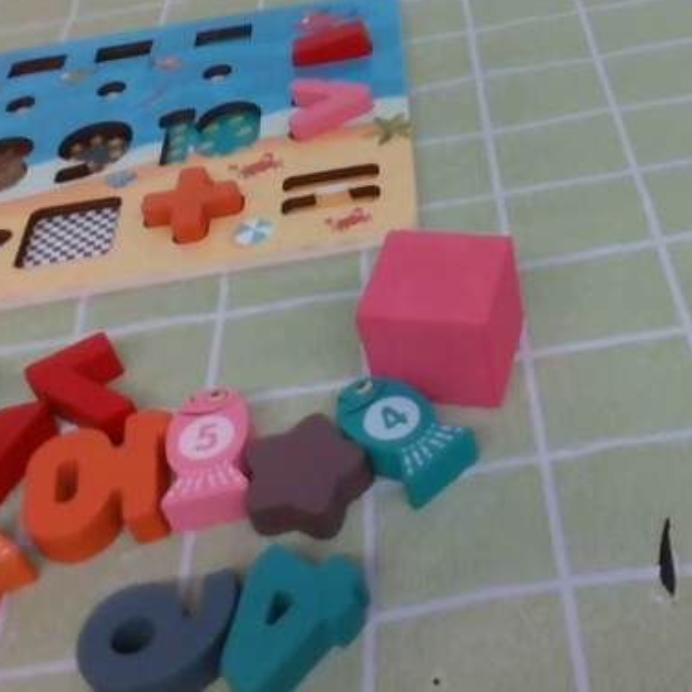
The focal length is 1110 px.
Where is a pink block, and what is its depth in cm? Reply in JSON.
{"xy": [437, 320], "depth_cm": 30.6}
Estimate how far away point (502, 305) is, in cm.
32.0
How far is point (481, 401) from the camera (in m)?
0.33
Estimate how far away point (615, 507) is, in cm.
29.4
